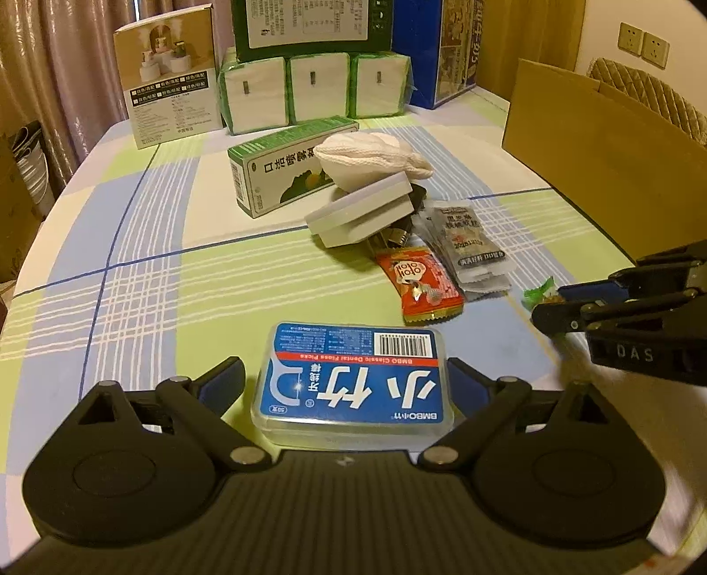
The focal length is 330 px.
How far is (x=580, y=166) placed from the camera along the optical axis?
26.8 centimetres

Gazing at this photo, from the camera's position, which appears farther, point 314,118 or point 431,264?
point 314,118

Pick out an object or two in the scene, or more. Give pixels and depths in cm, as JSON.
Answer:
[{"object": "table", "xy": [132, 283], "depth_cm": 21.4}, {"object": "blue floss box", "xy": [353, 382], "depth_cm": 13.0}]

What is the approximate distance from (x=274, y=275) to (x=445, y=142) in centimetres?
28.9

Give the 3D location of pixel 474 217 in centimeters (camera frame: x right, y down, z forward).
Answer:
(9.7, -4.9, 23.3)

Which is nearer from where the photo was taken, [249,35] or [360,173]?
[360,173]

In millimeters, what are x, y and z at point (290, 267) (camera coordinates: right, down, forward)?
(-39, -10, 227)

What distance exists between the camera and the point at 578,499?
0.127 feet

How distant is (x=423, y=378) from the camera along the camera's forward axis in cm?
13.1

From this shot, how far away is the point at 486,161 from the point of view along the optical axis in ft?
1.15

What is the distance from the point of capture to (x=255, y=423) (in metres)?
0.12

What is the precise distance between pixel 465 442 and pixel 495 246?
177 millimetres

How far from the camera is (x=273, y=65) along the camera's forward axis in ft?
1.08

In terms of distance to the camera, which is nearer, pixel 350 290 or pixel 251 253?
pixel 350 290

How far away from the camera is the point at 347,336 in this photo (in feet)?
0.48

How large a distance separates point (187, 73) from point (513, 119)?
0.42m

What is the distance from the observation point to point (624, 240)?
240mm

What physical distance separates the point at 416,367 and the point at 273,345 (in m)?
0.06
